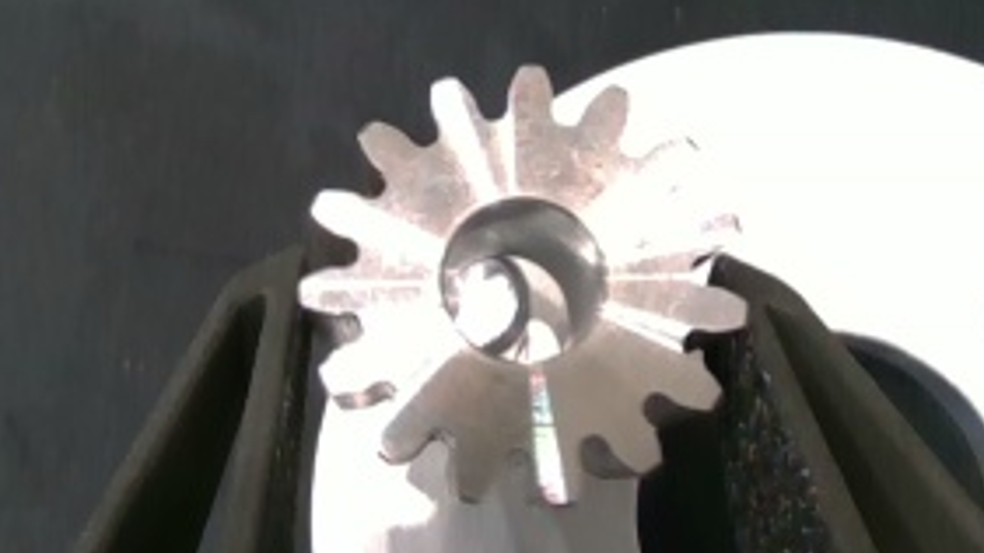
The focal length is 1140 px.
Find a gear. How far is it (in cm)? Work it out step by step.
Pixel: (523, 299)
Edges: (500, 116), (547, 502)
Size in the image = √((547 - 500)² + (502 - 116)²) = 389 px
True size ≈ 3.6 cm
Distance = focal length · true size / size in the image = 1140 · 3.6 / 389 = 10.6 cm
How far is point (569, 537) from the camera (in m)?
0.15
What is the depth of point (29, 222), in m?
0.17
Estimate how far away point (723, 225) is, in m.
0.11
